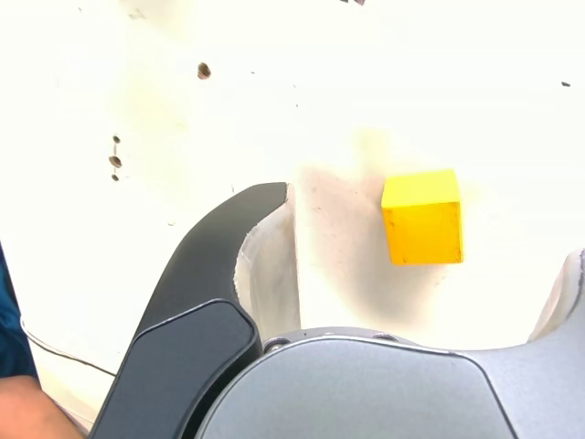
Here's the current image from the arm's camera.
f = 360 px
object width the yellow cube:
1.6 inches
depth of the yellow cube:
7.6 inches
